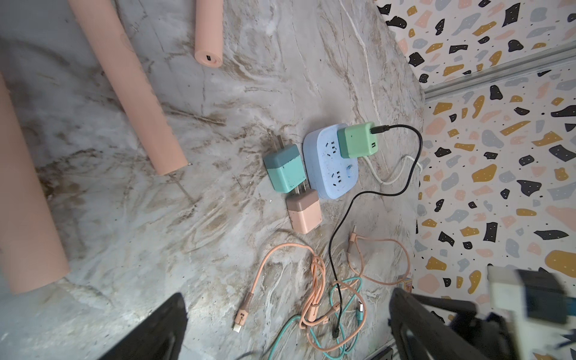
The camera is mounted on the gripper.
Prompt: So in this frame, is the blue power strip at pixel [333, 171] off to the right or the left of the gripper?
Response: right

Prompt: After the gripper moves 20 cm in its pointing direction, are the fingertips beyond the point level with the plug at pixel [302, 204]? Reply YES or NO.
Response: YES.

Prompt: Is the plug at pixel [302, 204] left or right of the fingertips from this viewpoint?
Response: right

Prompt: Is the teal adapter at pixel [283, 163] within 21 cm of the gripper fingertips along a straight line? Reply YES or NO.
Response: YES.

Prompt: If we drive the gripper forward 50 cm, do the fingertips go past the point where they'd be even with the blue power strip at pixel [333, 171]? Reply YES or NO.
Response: YES.

